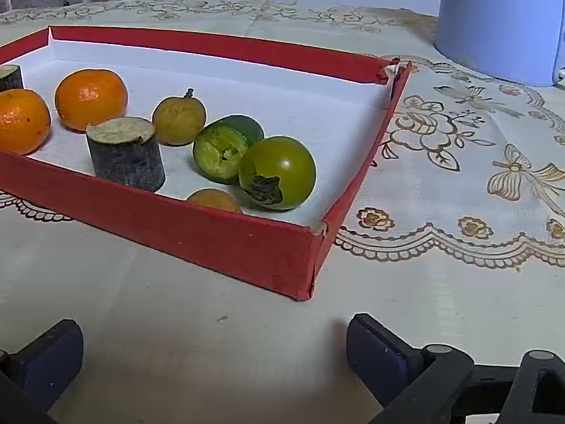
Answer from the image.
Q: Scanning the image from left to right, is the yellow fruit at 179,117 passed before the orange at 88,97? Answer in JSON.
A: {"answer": "no"}
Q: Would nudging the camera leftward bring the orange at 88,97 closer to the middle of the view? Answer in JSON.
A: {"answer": "yes"}
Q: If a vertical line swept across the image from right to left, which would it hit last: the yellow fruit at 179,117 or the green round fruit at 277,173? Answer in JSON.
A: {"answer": "the yellow fruit"}
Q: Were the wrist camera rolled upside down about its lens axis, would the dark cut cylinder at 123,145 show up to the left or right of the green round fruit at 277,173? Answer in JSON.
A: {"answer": "right"}
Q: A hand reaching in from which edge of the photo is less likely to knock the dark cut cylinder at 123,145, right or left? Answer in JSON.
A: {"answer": "right"}
